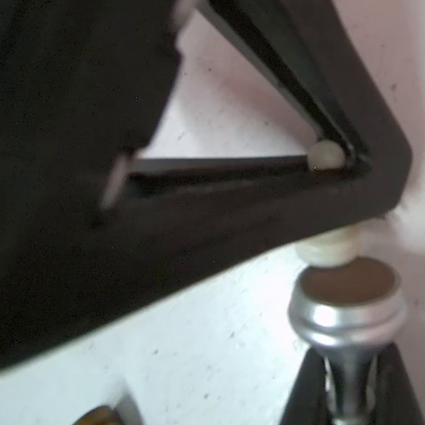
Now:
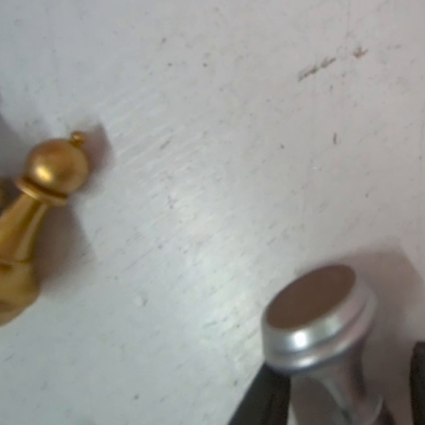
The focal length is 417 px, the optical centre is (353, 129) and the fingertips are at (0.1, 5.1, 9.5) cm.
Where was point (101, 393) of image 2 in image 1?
[130, 349]
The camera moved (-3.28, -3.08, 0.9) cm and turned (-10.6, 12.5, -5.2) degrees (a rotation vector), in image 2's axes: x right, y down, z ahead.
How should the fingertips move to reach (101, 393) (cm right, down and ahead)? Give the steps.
In image 1: (130, 349)
Lens distortion: small
Corrected for the turn = (130, 349) rotated by (10.6, -12.5, 5.2) degrees = (2, 258)
Parallax in y = 258 - 393 = -135 px
Pixels from centre = 258 - 129 = 129 px
Depth = (focal length × move down - pixels from centre × move ahead) / parallax = (417 × (-3.08) - 129 × 0.9) / (-135) = (-1284.36 - 116.1) / (-135) = -1400.46 / (-135) = 10.4 cm
Right of the camera ≈ -6.3 cm
Down from the camera ≈ 6.2 cm
From the fingertips = (right, down, depth) - fingertips = (-6.3, 6.2, 10.4) - (0.1, 5.1, 9.5) = (-6.4, 1.1, 0.9) cm
If I closed now, would that point be between the fingertips? no
